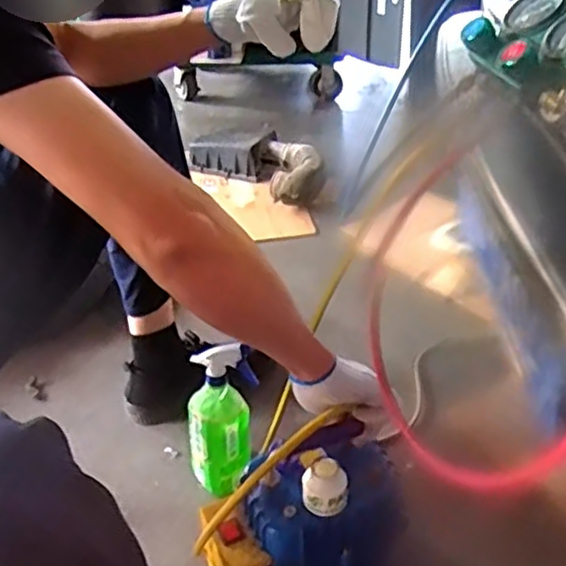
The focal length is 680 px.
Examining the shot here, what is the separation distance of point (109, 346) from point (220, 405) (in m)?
0.569

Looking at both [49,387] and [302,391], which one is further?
[49,387]

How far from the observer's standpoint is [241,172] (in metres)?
2.346

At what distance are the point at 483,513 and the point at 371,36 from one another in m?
2.175

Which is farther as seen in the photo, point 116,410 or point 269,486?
point 116,410

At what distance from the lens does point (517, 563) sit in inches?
40.25

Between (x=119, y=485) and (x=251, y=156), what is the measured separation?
138.6 cm

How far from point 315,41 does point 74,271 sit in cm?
45.9

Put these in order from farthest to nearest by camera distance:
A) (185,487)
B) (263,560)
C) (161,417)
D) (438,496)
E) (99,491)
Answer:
1. (161,417)
2. (185,487)
3. (438,496)
4. (263,560)
5. (99,491)

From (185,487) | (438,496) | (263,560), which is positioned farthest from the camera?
(185,487)

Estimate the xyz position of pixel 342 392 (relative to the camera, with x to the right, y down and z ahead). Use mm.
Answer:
(74, 136, 845)

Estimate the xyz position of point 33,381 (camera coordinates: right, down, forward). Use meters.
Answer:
(-0.531, 0.210, 1.467)

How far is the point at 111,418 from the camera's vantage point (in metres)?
1.444

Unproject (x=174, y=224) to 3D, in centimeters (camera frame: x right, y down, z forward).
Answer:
(-9.9, -5.4, 61.8)

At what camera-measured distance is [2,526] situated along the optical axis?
40.7 cm

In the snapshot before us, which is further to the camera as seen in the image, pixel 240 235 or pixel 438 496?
pixel 438 496

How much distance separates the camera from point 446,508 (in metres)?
1.043

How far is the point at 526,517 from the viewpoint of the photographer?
1025 mm

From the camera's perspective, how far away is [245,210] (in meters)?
2.120

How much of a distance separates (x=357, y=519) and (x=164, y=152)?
645 millimetres

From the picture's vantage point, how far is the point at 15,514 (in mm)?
413

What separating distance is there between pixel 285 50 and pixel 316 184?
1.201m

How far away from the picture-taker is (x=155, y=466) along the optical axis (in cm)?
125.4
